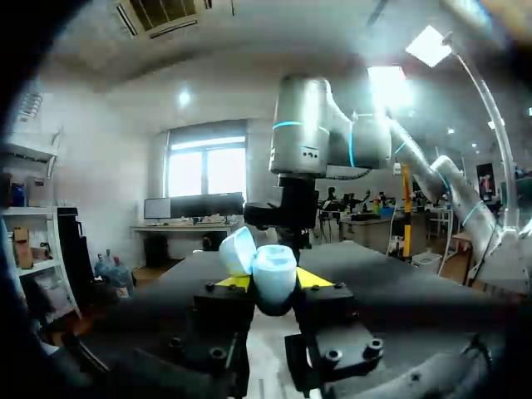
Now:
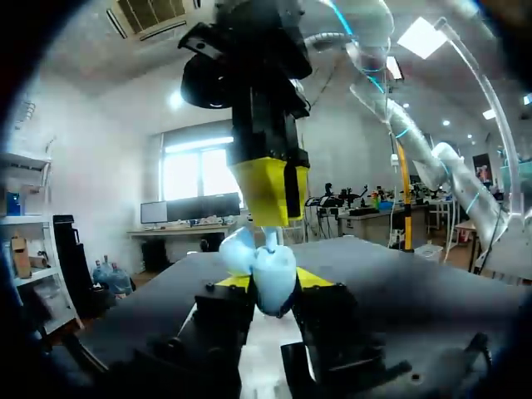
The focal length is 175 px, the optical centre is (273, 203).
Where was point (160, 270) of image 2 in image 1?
[161, 268]
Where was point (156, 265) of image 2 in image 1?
[157, 260]
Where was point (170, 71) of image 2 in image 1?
[179, 70]
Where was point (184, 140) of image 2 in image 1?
[190, 139]
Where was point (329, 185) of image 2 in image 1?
[332, 189]
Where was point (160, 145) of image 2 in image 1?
[166, 143]
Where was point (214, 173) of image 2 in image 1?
[218, 172]
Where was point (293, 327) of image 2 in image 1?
[297, 321]
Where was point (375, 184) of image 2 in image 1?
[377, 190]
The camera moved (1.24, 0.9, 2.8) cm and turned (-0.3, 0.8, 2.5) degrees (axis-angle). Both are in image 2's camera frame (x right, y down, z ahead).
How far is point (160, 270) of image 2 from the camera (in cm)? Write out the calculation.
Same point in image 1: (161, 268)
Lens distortion: too large to triangulate
Estimated depth ~ 221.0 cm
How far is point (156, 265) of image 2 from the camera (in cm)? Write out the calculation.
Same point in image 1: (157, 260)
Lens distortion: too large to triangulate
Estimated depth ~ 230.1 cm
